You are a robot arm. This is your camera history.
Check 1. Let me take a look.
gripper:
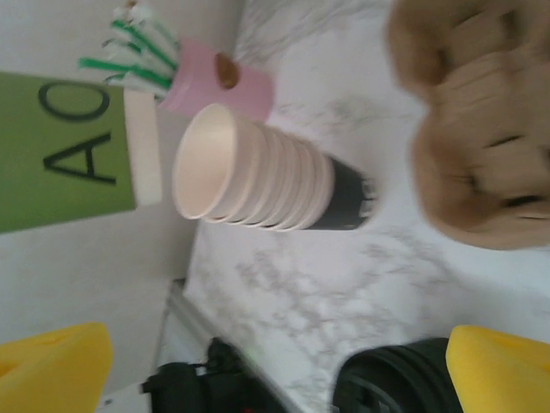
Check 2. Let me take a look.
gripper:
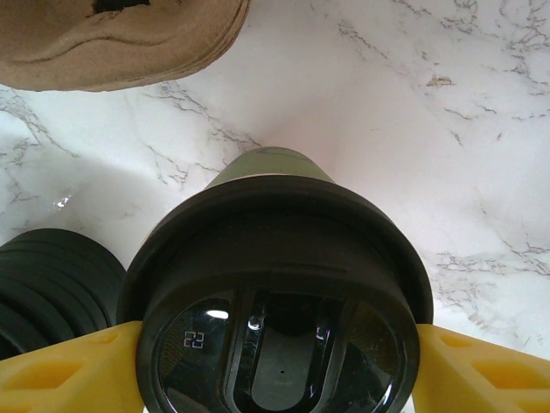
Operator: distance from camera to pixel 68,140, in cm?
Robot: Relative to the camera, pixel 68,140 sits at a depth of 19.3 cm.
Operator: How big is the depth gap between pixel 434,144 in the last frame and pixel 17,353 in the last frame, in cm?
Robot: From the camera, pixel 434,144 in the last frame is more distant than pixel 17,353 in the last frame by 5.7 cm.
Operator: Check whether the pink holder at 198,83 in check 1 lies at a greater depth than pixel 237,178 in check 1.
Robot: Yes.
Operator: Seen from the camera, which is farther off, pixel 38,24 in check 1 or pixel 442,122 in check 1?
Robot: Seen from the camera, of pixel 38,24 in check 1 and pixel 442,122 in check 1 the further one is pixel 38,24 in check 1.
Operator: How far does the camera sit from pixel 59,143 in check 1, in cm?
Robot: Pixel 59,143 in check 1 appears at a camera distance of 15.0 cm.
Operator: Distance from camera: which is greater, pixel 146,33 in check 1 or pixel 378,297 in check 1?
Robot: Out of pixel 146,33 in check 1 and pixel 378,297 in check 1, the one further from the camera is pixel 146,33 in check 1.
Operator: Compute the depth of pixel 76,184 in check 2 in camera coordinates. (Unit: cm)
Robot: Pixel 76,184 in check 2 has a depth from the camera of 20.2 cm.
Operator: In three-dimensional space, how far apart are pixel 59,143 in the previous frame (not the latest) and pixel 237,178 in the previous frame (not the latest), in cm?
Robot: Straight-line distance, pixel 59,143 in the previous frame (not the latest) to pixel 237,178 in the previous frame (not the latest): 11.0 cm.
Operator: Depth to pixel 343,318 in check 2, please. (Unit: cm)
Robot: Looking through the camera, pixel 343,318 in check 2 is about 7.6 cm away.
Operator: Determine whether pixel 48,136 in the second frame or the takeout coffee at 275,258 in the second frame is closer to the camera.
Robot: Depth-wise, of pixel 48,136 in the second frame and the takeout coffee at 275,258 in the second frame, the nearer is the takeout coffee at 275,258 in the second frame.
